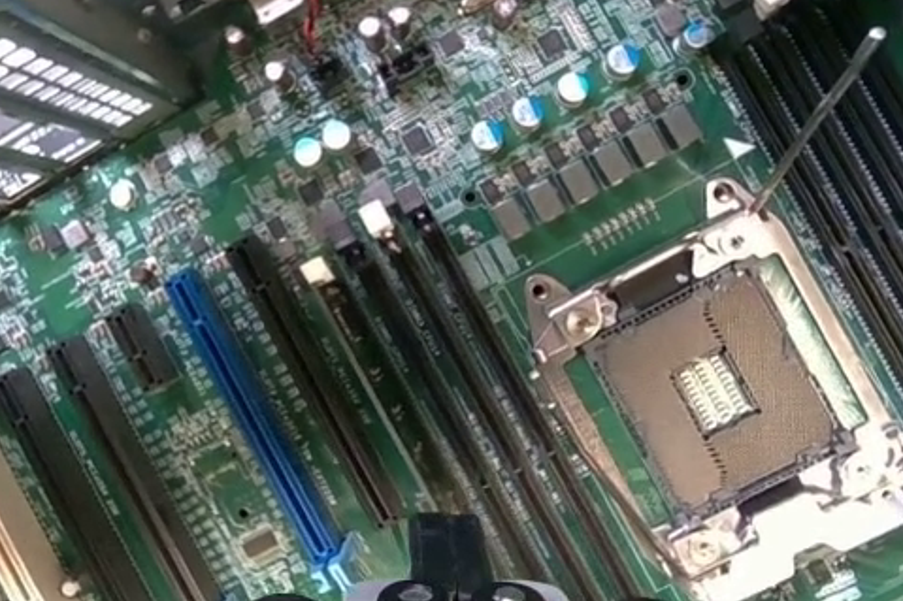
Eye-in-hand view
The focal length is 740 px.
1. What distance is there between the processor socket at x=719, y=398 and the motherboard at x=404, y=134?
approx. 115 mm
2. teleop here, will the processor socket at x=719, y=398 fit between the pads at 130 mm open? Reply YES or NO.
YES
